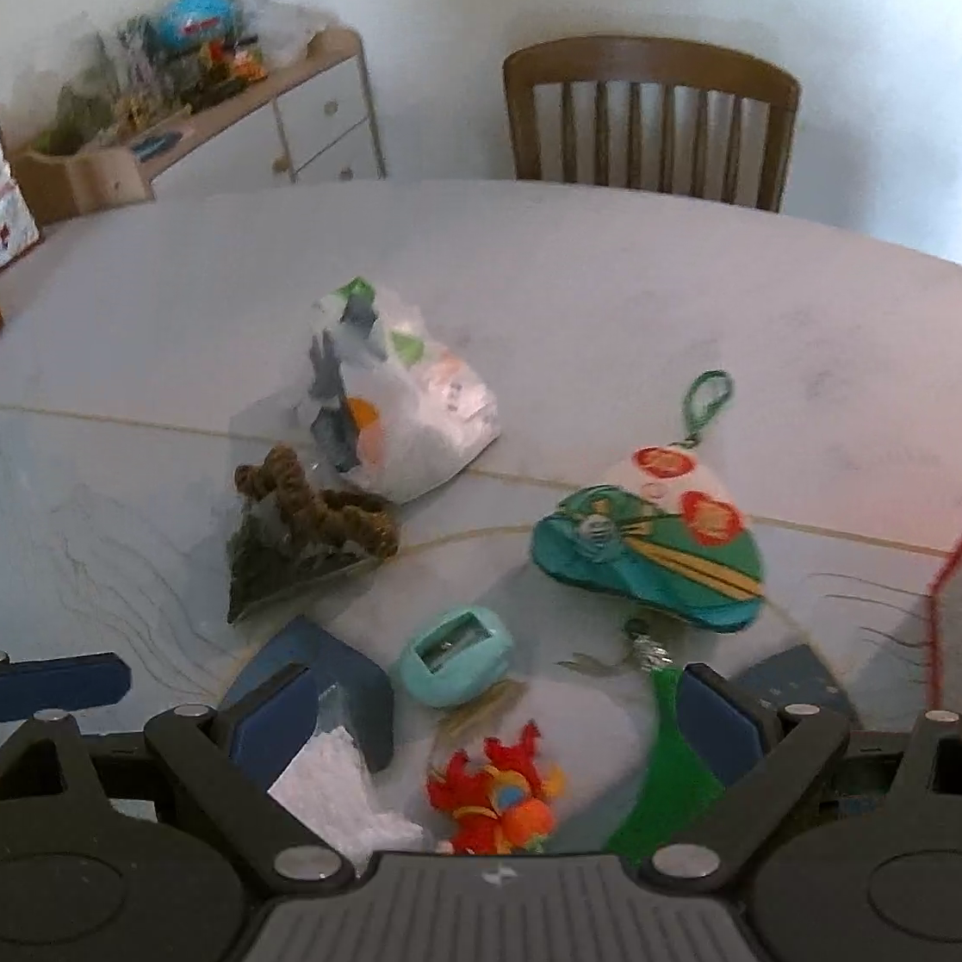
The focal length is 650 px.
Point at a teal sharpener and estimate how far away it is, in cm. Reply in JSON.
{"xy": [452, 654], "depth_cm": 20.8}
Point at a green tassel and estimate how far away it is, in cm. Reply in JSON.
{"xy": [667, 797], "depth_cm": 18.6}
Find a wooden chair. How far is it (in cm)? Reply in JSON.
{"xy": [667, 65], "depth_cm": 77.1}
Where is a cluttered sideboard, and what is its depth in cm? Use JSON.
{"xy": [202, 125], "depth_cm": 68.2}
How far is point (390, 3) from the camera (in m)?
0.859
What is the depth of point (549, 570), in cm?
22.1
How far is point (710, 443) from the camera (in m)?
0.282
